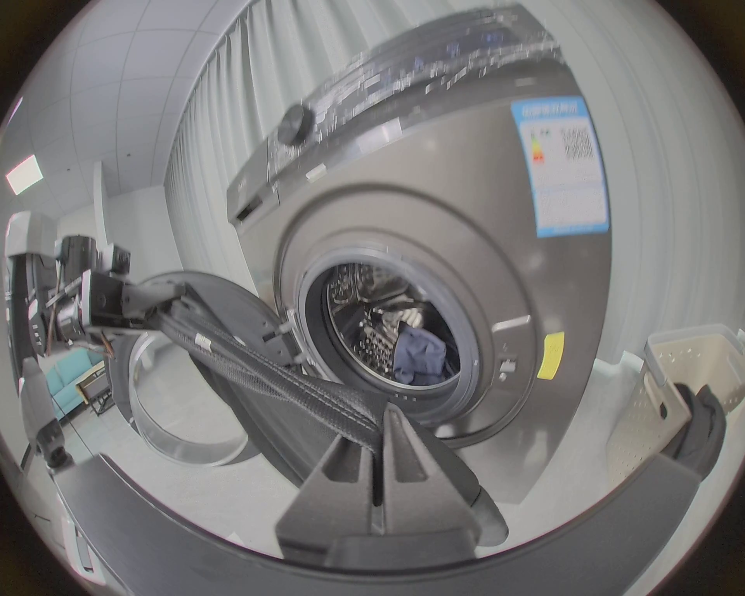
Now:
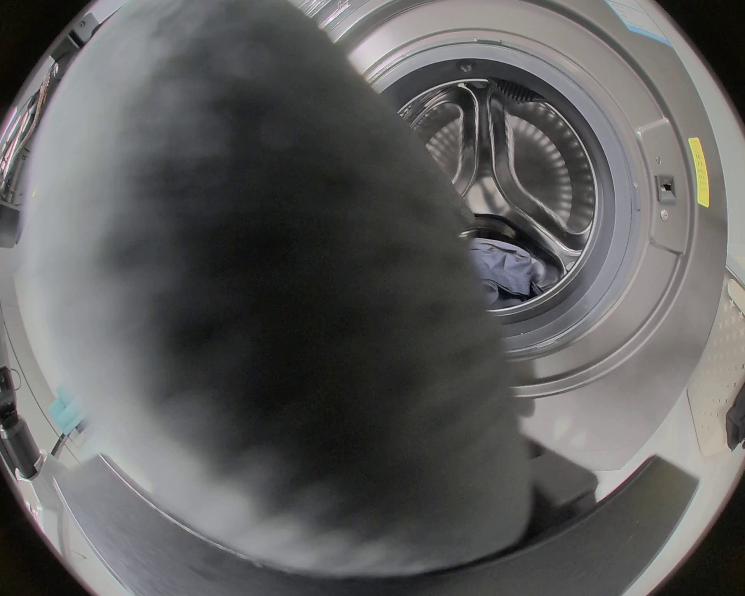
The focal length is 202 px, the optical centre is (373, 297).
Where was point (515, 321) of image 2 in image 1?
[421, 398]
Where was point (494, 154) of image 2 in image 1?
hidden
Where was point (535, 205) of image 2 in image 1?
hidden
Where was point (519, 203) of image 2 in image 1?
hidden
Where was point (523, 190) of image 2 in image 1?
hidden
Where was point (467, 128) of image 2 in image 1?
hidden
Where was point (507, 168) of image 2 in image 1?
hidden
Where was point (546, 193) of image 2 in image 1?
hidden
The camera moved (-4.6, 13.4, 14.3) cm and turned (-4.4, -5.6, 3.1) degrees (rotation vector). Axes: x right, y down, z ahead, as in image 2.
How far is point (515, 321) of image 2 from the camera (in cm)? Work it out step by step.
Match in image 1: (421, 398)
Lens distortion: too large to triangulate
Depth by eye ≈ 22.1 cm
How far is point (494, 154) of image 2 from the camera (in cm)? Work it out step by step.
Match in image 1: hidden, so can't triangulate
Depth by eye ≈ 30.5 cm
